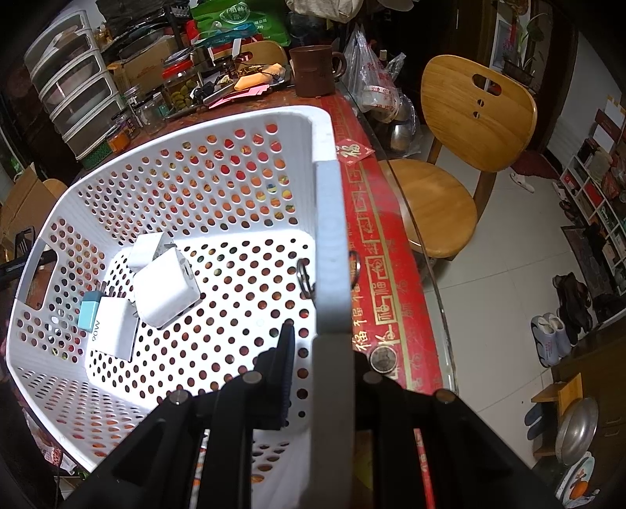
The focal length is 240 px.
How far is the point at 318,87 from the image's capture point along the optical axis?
397mm

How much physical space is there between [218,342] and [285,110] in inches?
7.09

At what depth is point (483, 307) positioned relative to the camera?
34.68 inches

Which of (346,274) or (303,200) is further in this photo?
(303,200)

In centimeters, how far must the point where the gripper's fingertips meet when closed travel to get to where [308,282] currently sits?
6.7

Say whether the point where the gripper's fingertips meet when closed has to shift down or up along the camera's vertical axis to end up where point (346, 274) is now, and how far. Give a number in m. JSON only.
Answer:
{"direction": "up", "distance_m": 0.035}

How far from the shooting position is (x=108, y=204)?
7.52 inches

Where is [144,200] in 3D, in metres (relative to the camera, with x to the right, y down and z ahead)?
(-0.166, -0.068, 0.192)

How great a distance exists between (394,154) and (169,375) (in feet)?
3.32

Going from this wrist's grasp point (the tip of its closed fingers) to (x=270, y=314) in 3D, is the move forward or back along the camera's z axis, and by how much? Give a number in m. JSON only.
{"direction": "forward", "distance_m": 0.061}

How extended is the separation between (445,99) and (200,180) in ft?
2.62

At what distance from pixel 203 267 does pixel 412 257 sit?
20.1 cm

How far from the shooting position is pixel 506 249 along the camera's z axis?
1013mm

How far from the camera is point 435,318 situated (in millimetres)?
193

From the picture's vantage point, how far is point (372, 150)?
0.978 feet

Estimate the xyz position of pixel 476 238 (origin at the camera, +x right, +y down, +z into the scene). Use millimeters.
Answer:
(893, -165, 1058)

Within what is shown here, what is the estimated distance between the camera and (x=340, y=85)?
0.45 m

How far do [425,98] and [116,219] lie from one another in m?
0.89

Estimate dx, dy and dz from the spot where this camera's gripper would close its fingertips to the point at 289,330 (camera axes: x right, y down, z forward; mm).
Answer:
(-12, -5, -7)

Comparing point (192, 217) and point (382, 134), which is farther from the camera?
point (382, 134)

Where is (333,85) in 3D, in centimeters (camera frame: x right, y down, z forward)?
(4.9, -39.4, 40.6)

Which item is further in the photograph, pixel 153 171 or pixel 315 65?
pixel 315 65

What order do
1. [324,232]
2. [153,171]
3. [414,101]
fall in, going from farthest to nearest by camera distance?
[414,101], [153,171], [324,232]

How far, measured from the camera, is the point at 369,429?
0.214 feet

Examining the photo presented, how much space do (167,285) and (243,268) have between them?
0.07m

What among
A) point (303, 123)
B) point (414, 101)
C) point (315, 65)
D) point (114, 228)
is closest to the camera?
point (303, 123)

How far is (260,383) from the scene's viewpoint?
0.08 metres
